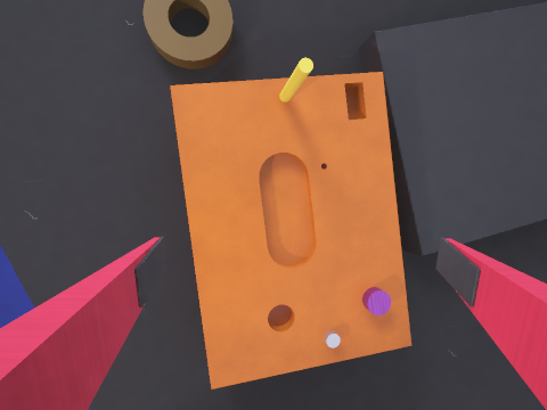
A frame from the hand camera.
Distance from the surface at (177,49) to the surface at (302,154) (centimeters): 13 cm
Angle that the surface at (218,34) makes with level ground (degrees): 0 degrees
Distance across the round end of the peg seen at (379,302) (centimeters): 2 cm
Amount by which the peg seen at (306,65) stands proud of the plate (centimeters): 6 cm
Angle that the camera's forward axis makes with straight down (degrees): 9 degrees
